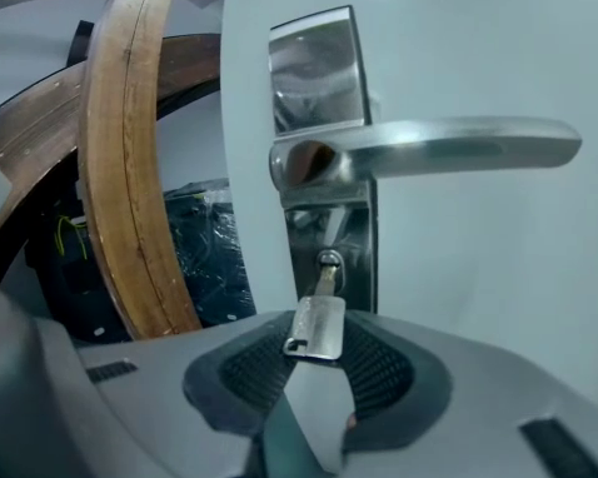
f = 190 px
Which one is deeper in the image, the keyhole located at (328, 263) or the key located at (317, 329)? Answer in JSON.
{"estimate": "keyhole"}
How far into the scene is point (400, 265), counting from the camera in inches? Roughly is fine. Answer in JSON.
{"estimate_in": 5}
Distance from camera to point (280, 358): does it exceed 7 in? Answer in JSON.
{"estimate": false}
Where along the depth axis is point (445, 267), counting from the camera in inches? Roughly is fine. Answer in JSON.
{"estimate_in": 4}
What's the spatial distance between the keyhole located at (328, 263) and point (340, 99) in inches? Roughly is fine. Answer in JSON.
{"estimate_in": 4}
From where this photo was taken, how far away is point (164, 91) in inches? Roughly is fine. Answer in JSON.
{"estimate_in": 17}
How do point (340, 99) and point (258, 179) compare, which is closer to the camera? Answer in JSON.
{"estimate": "point (340, 99)"}
Give me the depth of point (267, 127). Give it in inches. Roughly is fine. Answer in JSON.
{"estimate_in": 5}
